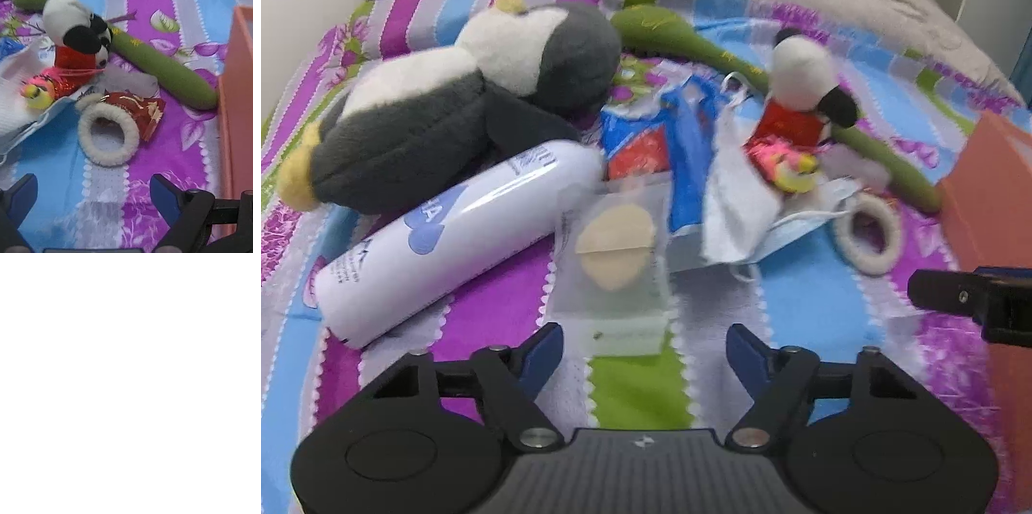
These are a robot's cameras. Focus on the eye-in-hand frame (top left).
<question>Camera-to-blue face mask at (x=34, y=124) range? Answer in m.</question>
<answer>0.242 metres</answer>
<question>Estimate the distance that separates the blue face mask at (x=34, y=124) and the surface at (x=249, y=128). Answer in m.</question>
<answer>0.192 metres</answer>
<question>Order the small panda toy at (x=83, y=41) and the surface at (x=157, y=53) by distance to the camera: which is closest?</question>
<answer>The small panda toy at (x=83, y=41)</answer>
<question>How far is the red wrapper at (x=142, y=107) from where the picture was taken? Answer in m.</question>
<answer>0.267 metres</answer>
